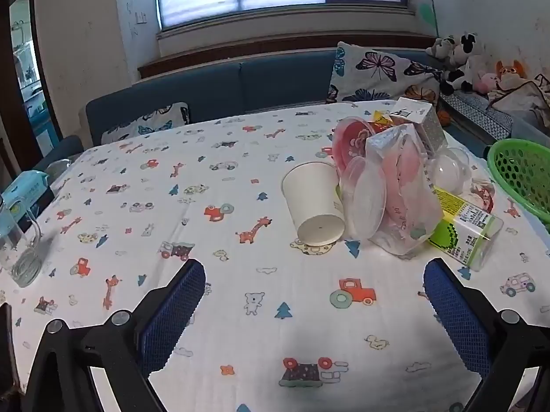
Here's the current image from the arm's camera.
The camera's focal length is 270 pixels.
[request] What depth does the camera see the tissue box at [421, 113] at?
[reply] 36.9cm
[request] What depth does the camera see the white paper cup at?
[reply] 30.6cm
[request] what length is the white paper cup
[reply] 9.9cm
[request] From this photo, how wide is the white paper cup?
[reply] 5.7cm
[request] How far does the white paper cup at [309, 186] sit from the tissue box at [421, 113]?
[reply] 20.8cm
